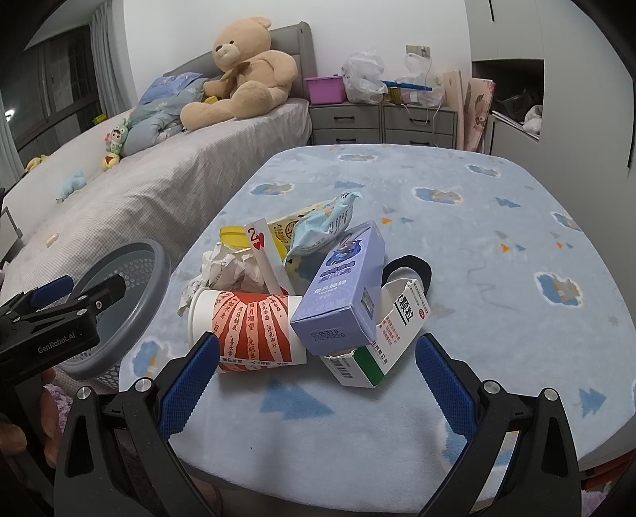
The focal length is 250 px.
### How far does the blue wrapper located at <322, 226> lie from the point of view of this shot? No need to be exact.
It's about 9 in away.

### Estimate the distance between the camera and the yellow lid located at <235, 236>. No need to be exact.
Depth: 9 in.

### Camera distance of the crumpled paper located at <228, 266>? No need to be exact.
I'd say 8 in.

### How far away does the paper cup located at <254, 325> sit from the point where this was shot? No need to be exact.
6 in or so.

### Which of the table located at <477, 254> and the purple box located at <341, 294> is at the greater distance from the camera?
The table, it's more distant.

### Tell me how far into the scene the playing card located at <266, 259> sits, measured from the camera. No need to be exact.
Maybe 8 in.

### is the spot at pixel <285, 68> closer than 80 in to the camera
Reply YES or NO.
YES

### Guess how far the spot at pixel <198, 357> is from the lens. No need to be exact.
About 3 in from the camera.

